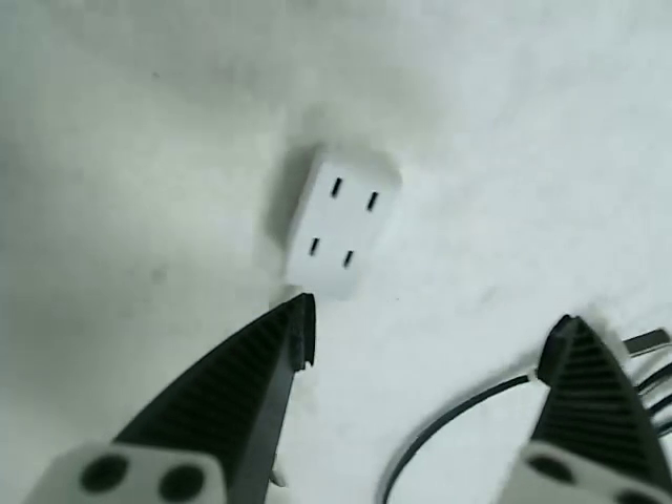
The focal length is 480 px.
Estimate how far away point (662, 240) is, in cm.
17.8
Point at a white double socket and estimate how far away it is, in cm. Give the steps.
Position in the image: (342, 221)
Edges: (296, 206), (378, 235)
Span in the image = sqrt((378 - 296)^2 + (235 - 206)^2) = 87 px
True span: about 3.3 cm
Distance = focal length * true span / span in the image = 480 * 3.3 / 87 = 18.2 cm
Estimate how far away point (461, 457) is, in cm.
23.5
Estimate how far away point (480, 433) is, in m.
0.226
